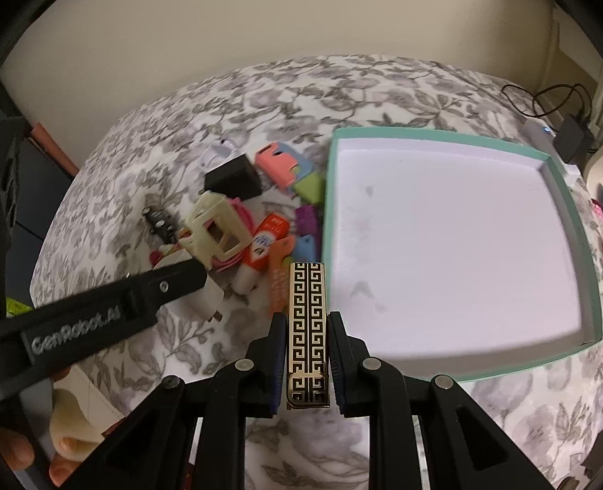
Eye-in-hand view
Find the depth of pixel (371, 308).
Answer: about 17.1cm
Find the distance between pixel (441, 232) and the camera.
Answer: about 18.3cm
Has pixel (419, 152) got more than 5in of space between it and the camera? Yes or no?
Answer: yes
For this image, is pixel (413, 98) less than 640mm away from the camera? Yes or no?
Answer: yes
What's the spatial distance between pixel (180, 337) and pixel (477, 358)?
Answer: about 25.8cm
